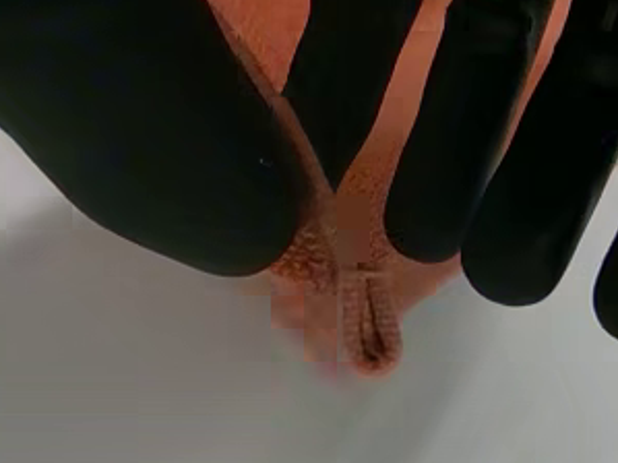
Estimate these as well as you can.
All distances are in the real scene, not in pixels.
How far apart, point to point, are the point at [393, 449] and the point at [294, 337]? Measured point to point, the point at [393, 449] and the point at [294, 337] are 1.5 in apart.
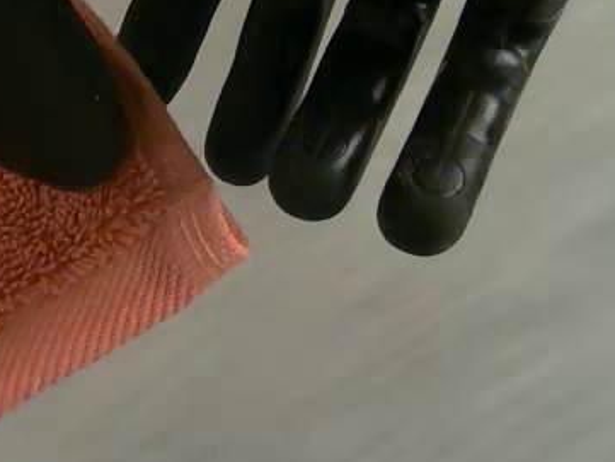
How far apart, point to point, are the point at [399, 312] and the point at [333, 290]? Measured point to point, the point at [399, 312] and the point at [333, 290] are 2.4 in apart.
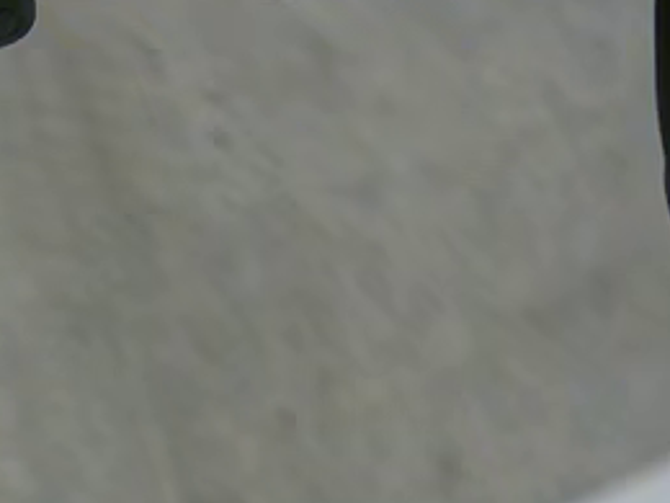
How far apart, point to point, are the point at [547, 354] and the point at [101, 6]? Measured point to point, the point at [547, 354] and the point at [101, 6] are 16.7 in apart.
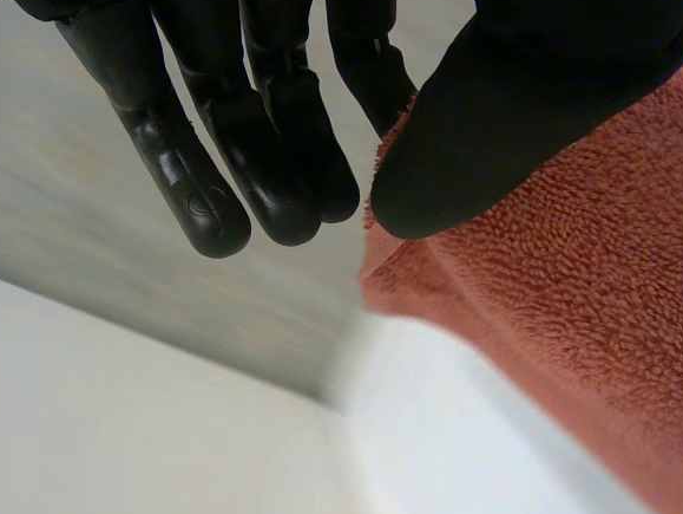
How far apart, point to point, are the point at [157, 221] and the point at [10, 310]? Measured point to point, the point at [157, 221] and the point at [10, 310] are 7.3 in apart.
